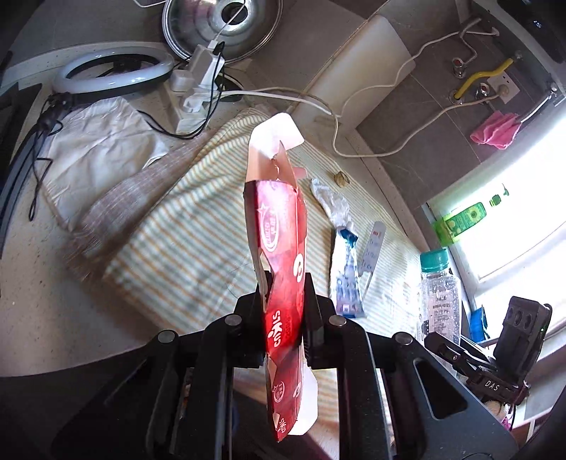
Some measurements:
> Is it the case that pixel 106,243 lies farther from the camera than the flattened red cookie carton at 281,255? Reply YES or NO.
YES
> How far back from the lens is the striped cloth at 184,241?
About 20.6 centimeters
> Check whether the distance from the camera to the green bottle at 460,220 is below 100 centimeters. Reply YES or NO.
YES
> Distance from camera: which is greater, pixel 182,213 or pixel 264,102?
Pixel 264,102
> Looking at this photo, what's the depth of pixel 340,58?
About 34.4 centimeters
